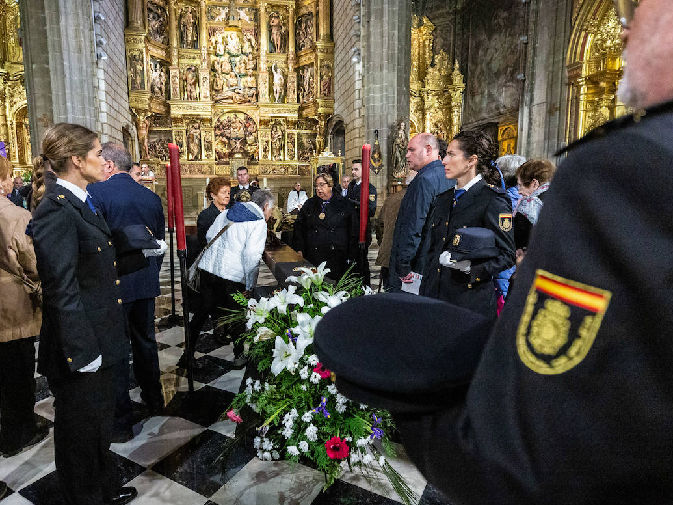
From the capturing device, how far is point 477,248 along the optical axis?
224 cm

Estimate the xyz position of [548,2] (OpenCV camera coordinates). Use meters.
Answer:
(6.19, -7.36, 12.25)

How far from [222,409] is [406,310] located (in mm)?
2562

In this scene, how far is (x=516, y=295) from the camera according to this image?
0.51 metres

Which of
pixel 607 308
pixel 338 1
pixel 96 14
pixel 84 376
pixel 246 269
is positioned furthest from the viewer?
pixel 338 1

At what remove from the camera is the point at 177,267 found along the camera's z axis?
301 inches

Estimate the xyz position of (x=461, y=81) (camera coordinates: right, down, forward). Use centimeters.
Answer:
(528, -729, 1747)

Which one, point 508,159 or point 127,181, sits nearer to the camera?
point 127,181

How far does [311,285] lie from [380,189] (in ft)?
33.0

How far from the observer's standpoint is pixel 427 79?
17.9m

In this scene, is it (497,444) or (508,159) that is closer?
(497,444)

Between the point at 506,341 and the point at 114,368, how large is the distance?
72.5 inches

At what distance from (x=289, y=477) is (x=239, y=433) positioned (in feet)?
1.36

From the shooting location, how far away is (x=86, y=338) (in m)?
1.58

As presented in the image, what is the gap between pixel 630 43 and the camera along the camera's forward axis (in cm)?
61

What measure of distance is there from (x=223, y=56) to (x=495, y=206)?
16354 mm

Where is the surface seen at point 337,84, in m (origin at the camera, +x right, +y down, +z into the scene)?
(0.00, -6.16, 14.69)

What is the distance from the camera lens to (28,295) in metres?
2.21

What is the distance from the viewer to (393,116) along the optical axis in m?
11.3

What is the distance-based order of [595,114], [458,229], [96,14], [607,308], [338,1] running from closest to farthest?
[607,308] < [458,229] < [96,14] < [595,114] < [338,1]

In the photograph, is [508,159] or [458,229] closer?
[458,229]

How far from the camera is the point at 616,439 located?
43 centimetres

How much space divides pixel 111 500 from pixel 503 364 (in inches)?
85.5
